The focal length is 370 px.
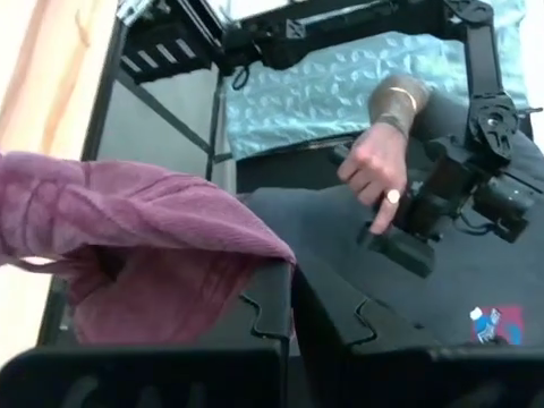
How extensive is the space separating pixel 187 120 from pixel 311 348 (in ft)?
7.839

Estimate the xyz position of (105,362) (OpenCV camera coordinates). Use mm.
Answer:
(-16, 15, 34)

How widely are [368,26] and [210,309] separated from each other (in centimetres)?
63.5

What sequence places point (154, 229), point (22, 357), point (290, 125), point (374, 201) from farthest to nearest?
point (290, 125), point (374, 201), point (154, 229), point (22, 357)

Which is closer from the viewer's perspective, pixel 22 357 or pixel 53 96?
pixel 22 357

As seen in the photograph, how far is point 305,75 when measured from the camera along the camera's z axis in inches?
99.41

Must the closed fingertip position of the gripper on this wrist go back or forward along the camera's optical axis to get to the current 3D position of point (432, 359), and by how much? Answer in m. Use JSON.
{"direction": "back", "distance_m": 0.074}

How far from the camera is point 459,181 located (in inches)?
16.00

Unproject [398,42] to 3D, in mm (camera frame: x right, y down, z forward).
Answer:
(798, -1020, 2332)

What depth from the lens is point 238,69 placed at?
752 millimetres

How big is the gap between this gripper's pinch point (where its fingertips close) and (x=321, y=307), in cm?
3.9

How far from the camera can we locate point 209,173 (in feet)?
8.411

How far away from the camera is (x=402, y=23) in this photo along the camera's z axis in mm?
605

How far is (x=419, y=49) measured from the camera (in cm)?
228.2

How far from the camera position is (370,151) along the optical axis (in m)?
0.449

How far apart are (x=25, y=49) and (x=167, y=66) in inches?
14.49

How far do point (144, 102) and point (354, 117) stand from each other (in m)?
1.264

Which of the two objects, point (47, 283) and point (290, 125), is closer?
point (47, 283)

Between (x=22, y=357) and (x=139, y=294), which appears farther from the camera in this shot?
(x=139, y=294)

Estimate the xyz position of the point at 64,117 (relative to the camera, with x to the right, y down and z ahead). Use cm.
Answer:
(-23.3, -9.7, 40.4)

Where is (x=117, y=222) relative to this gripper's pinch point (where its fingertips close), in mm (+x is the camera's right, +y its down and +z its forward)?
(-56, -14, 3)

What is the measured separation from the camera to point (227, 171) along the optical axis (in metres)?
2.689

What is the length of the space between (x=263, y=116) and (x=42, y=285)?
2.333 m

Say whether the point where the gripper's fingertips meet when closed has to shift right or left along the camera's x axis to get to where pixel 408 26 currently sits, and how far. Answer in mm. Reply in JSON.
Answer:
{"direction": "right", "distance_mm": 217}

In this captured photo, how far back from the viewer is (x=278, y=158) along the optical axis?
2.548 metres

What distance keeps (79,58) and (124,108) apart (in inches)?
61.29

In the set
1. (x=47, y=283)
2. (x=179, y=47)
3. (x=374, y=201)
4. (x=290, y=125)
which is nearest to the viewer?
(x=47, y=283)
